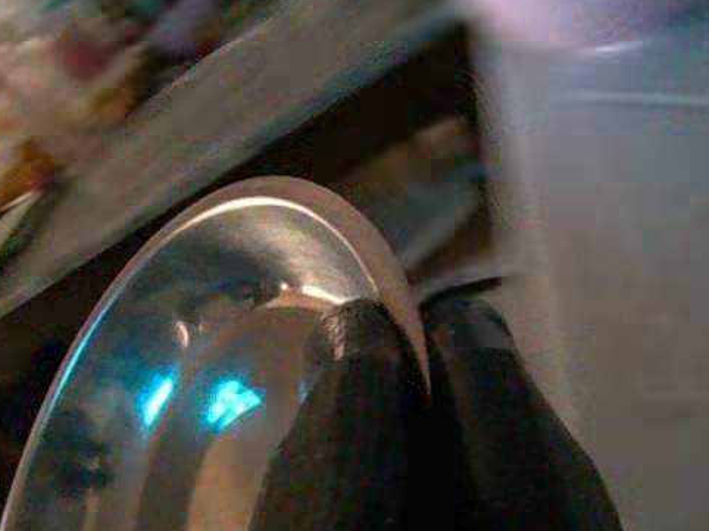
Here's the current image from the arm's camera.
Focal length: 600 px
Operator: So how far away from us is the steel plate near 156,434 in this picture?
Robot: Approximately 7.2 in
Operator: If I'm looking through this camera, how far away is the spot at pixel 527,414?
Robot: Approximately 2.5 in
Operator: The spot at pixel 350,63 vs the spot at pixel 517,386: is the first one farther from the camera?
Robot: Yes
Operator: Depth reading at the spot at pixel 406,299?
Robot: Approximately 3.6 in
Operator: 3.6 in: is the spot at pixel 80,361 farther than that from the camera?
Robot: Yes
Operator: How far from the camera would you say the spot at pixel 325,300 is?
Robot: Approximately 5.9 in
